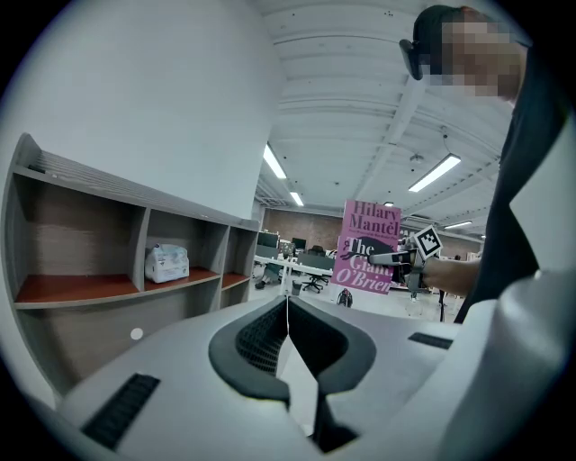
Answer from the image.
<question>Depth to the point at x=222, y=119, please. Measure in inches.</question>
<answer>19.6 in</answer>
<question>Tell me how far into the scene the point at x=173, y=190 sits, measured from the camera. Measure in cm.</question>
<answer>37.3 cm</answer>
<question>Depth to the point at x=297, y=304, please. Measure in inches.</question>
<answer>3.7 in</answer>
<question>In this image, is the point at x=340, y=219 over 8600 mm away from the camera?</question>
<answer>No</answer>
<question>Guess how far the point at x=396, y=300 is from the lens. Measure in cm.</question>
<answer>302.1 cm</answer>
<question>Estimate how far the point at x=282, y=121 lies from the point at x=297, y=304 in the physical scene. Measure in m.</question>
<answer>2.255 m</answer>
